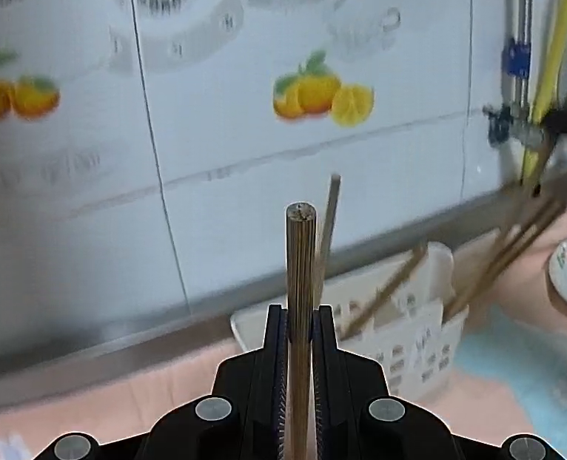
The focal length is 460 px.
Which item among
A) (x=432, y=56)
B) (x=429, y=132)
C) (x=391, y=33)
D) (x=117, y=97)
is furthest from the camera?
(x=429, y=132)

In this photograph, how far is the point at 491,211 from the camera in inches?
20.24

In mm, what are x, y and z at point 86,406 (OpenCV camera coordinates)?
(-169, 153, 345)

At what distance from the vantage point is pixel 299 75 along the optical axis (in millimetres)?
352

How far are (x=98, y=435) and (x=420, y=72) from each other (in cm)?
44.7

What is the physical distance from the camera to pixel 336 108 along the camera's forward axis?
381mm

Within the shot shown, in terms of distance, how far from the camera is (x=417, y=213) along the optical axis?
0.48m

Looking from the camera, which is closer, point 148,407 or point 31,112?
point 31,112

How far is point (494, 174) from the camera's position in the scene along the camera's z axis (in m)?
0.52

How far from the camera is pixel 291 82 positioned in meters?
0.35

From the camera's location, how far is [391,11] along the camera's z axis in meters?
0.36

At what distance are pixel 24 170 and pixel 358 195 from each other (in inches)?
11.71

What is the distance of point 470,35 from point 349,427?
0.45 meters

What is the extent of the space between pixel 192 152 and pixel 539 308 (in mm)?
443

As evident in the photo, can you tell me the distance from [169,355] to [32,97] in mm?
235

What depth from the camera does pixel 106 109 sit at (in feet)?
0.97

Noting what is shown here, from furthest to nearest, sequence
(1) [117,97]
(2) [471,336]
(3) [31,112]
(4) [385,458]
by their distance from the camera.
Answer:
1. (2) [471,336]
2. (1) [117,97]
3. (3) [31,112]
4. (4) [385,458]

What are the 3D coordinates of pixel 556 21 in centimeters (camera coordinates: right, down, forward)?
(31.7, -23.9, 42.1)

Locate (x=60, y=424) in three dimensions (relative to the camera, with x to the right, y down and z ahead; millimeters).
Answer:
(-194, 171, 337)

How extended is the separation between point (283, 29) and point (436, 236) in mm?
280

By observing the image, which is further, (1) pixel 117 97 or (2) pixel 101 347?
(2) pixel 101 347

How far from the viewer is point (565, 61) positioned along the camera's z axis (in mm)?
470

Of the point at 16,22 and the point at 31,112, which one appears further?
the point at 31,112
